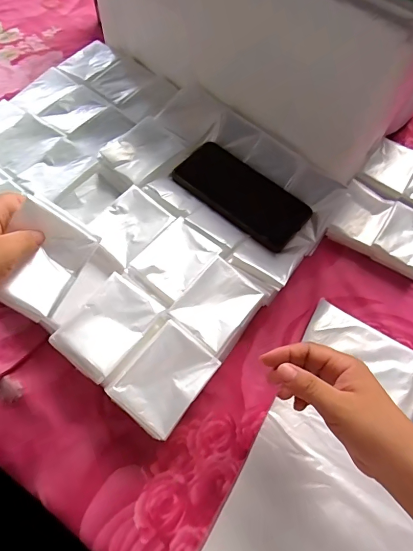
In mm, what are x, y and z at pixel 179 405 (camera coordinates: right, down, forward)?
(-24, 116, 333)

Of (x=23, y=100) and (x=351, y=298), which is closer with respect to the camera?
(x=351, y=298)

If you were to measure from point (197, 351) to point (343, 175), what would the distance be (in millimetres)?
280

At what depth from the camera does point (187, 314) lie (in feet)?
1.19

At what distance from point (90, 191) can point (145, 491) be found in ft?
1.10

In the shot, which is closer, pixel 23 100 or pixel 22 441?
pixel 22 441

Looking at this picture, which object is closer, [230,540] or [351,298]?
[230,540]

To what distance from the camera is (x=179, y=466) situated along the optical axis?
1.174 ft

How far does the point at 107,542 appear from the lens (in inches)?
13.12

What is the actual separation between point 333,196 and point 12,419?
42.7cm

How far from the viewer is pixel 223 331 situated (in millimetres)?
361

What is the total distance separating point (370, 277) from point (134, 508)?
0.36 meters

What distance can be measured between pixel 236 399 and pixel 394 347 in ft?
0.62

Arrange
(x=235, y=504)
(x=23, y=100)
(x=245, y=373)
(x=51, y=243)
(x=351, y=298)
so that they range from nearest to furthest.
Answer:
1. (x=51, y=243)
2. (x=235, y=504)
3. (x=245, y=373)
4. (x=351, y=298)
5. (x=23, y=100)

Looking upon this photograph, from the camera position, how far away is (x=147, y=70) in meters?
0.55

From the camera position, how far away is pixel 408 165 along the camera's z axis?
507mm

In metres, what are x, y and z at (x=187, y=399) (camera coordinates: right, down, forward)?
(-0.017, 0.112, 0.336)

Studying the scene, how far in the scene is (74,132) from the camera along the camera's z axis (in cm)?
49.4

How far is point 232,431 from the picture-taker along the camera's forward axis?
1.223 ft

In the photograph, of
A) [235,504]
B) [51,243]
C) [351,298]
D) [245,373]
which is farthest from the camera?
[351,298]

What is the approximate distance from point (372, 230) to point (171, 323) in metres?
0.28

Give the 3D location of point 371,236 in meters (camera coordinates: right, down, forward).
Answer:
(0.203, -0.047, 0.459)

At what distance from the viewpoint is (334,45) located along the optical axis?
374mm
